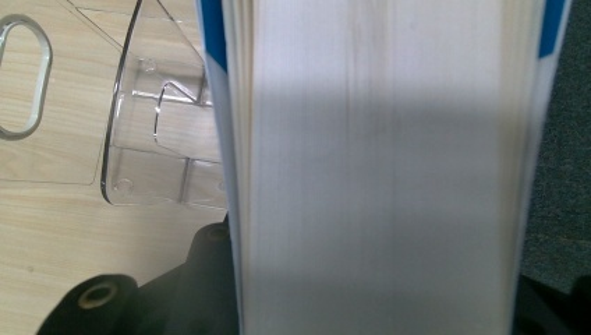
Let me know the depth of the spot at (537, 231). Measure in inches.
Roughly 35.4 inches.
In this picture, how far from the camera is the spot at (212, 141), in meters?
Roughly 0.302 meters.
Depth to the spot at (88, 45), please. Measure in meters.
Roughly 0.315 meters.
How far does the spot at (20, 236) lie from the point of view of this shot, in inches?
Roughly 11.9 inches.
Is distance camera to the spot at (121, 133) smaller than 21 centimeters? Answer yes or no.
No.
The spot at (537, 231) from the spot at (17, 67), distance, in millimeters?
Roughly 1210 millimeters.
